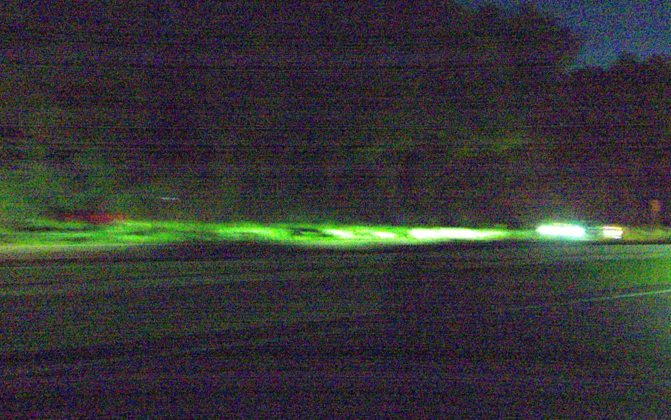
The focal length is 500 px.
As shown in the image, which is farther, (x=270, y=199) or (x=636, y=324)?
(x=270, y=199)

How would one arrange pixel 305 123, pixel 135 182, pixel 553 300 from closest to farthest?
pixel 553 300 → pixel 135 182 → pixel 305 123

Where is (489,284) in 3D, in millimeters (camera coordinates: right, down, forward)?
(2629, 1227, 8724)

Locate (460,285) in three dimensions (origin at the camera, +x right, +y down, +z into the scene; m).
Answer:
(2.04, 1.18, 8.31)

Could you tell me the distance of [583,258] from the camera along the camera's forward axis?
10.5 m

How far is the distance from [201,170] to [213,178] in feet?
20.8

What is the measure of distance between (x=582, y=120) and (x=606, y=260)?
140 ft

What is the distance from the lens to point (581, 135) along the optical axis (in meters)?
48.7

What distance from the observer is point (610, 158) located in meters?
52.6

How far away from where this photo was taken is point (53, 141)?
24.0m

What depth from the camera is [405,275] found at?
8339mm

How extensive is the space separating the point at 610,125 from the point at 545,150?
36.6ft

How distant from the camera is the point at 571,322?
7007 millimetres

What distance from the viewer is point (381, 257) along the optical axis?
298 inches

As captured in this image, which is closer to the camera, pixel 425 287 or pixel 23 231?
pixel 425 287

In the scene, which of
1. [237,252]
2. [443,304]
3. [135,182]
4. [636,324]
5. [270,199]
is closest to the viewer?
[237,252]

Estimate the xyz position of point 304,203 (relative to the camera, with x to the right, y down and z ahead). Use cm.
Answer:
(-183, -36, 2903)

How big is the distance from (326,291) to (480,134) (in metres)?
22.6

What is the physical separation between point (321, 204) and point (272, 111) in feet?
22.6

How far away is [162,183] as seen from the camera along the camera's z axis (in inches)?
1080

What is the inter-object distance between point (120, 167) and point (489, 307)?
22.3 m

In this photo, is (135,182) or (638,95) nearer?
(135,182)

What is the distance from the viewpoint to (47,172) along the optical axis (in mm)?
22791
